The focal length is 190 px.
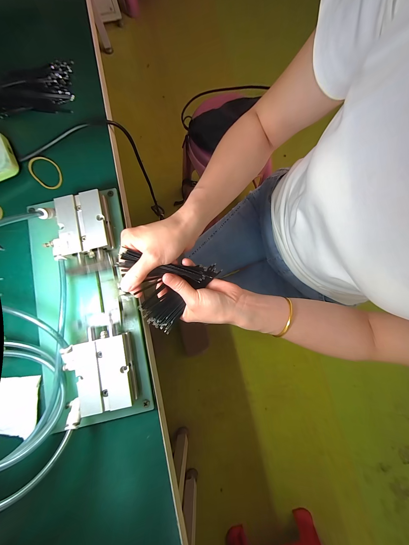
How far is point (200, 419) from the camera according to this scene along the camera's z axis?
2.904 ft

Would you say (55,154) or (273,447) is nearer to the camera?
(55,154)

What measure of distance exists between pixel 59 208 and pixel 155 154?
3.575 ft

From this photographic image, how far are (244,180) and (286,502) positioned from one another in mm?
1360

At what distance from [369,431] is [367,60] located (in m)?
1.392

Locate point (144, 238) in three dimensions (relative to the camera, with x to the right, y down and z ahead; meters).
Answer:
(-0.067, -0.038, 0.210)

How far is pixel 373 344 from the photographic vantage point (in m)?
0.245

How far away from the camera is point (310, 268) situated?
13.02 inches

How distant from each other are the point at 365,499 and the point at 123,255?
4.800 feet

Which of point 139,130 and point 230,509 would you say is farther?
point 139,130

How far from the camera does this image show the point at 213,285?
25.9 cm

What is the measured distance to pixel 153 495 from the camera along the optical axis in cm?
33.4

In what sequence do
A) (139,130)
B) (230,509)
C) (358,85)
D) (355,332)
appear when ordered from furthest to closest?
(139,130)
(230,509)
(355,332)
(358,85)

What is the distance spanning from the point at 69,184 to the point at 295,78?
1.015 feet

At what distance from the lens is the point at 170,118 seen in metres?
1.148

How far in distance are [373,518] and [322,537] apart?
0.893ft

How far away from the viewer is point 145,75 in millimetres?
1119

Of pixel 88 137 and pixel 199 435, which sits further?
pixel 199 435

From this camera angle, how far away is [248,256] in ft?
1.609

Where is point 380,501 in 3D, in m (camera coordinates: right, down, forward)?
(0.795, 1.032, 0.848)

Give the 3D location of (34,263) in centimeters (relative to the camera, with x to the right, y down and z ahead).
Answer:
(-22.2, -1.2, 24.6)

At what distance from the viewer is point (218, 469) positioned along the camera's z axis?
862 millimetres

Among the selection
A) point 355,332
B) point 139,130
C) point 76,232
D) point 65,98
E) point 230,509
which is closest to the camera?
point 76,232
